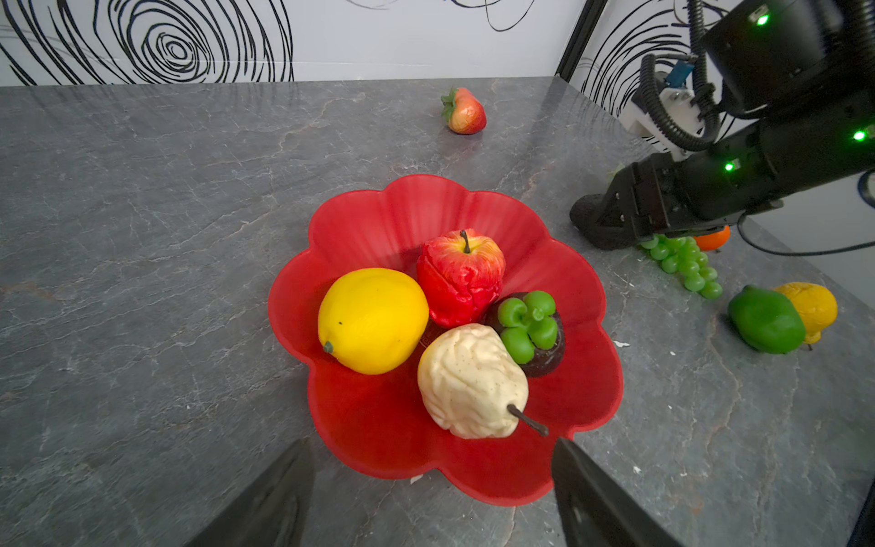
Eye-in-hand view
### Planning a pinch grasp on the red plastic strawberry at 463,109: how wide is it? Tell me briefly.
roughly 5.2 cm

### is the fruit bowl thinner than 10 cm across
nope

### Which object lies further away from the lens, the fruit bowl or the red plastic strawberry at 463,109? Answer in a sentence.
The red plastic strawberry is the farther one.

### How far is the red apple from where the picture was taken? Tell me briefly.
Close to 21.9 cm.

